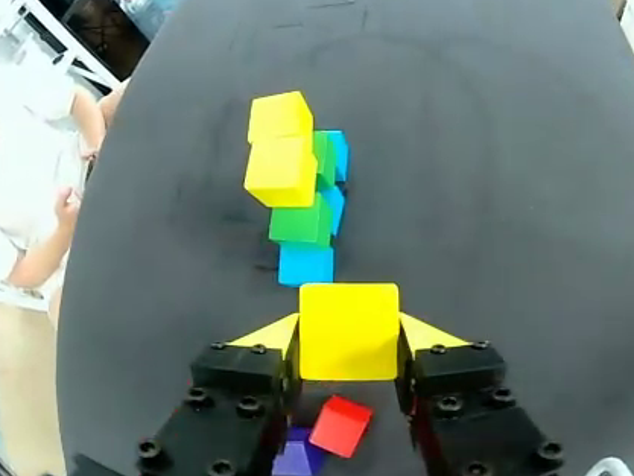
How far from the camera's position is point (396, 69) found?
26.0cm

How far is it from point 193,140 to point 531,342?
350 millimetres

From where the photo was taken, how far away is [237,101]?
0.981 feet

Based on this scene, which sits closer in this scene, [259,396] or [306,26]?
[259,396]

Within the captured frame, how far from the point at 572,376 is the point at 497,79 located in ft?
0.86

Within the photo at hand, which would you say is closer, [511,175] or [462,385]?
[462,385]

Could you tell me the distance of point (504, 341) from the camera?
18.8 cm

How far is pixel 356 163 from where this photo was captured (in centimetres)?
24.8

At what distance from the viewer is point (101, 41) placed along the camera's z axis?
1.25 meters

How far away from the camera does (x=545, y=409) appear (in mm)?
164

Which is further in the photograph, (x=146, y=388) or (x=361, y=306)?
(x=146, y=388)

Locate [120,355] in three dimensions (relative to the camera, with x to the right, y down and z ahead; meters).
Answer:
(-0.201, 0.125, 0.268)

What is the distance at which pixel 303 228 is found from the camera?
183 mm

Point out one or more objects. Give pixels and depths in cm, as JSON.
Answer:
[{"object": "purple cube", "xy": [295, 452], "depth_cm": 18.2}, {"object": "yellow cube", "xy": [348, 332], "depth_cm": 9.6}]

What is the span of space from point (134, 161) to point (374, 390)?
1.102 ft

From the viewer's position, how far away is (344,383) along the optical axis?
0.21 meters

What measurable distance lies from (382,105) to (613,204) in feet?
0.73

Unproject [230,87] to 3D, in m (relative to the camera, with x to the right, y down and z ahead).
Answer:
(-0.097, -0.158, 0.308)
